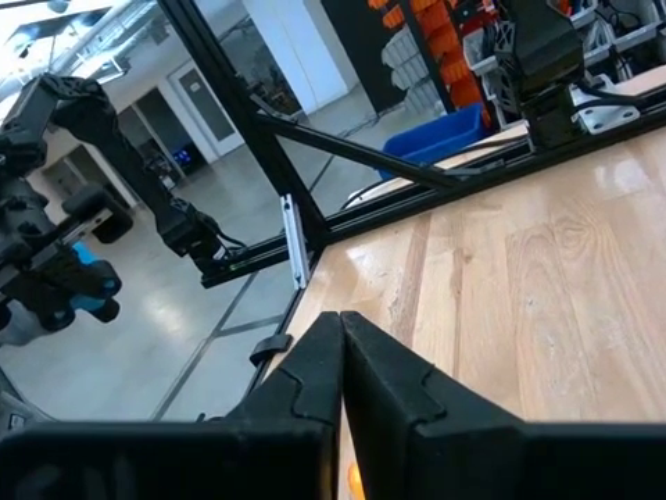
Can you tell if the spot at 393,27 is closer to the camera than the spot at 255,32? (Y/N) Y
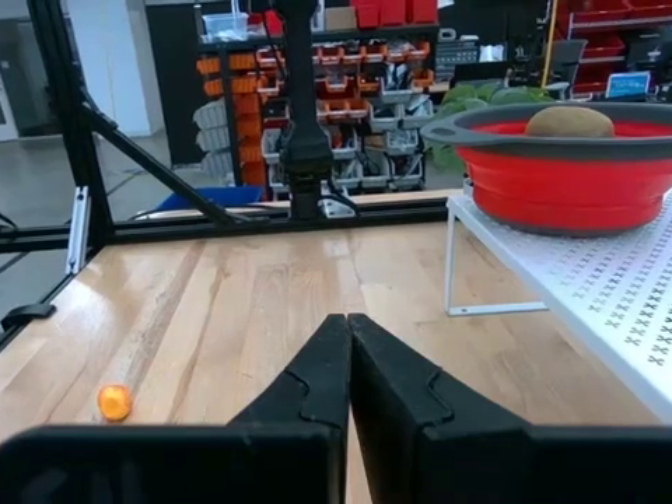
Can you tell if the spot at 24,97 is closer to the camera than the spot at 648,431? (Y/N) N
